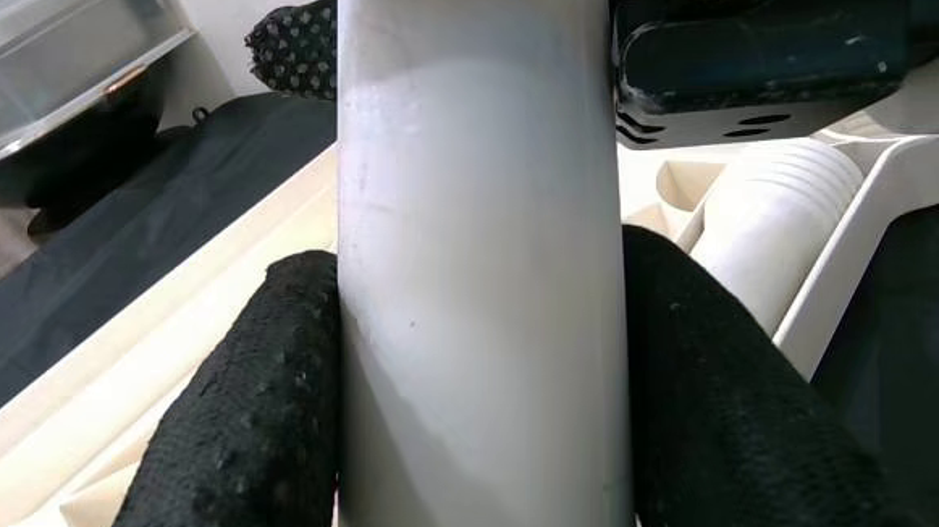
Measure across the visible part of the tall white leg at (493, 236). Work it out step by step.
True size ~ 3.5 cm
Edge pixels: (340, 236), (619, 236)
Size in pixels = 619 - 340 = 279 px
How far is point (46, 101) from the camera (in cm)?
74.5
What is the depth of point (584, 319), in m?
0.074
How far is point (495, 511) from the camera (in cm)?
6.9
